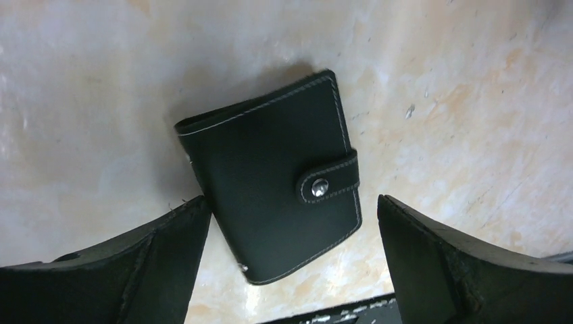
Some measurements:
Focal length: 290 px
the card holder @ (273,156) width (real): 8 centimetres
